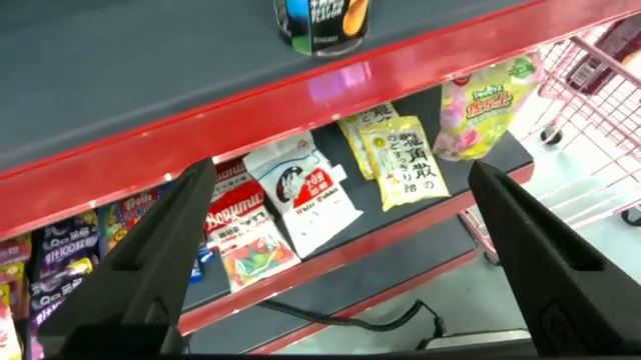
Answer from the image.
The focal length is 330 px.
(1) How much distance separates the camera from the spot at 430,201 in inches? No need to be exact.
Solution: Approx. 24 inches.
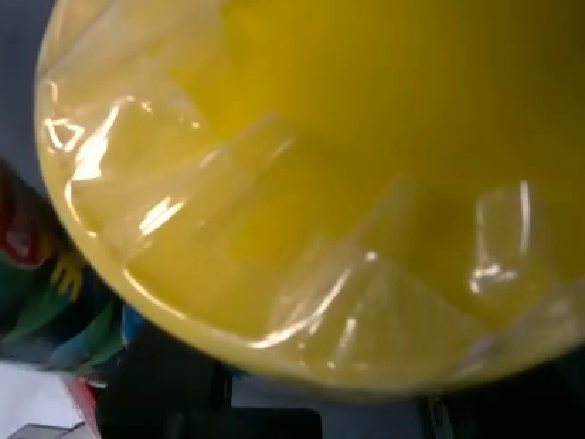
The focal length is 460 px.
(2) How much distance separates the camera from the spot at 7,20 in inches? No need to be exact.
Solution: Approx. 16 inches.
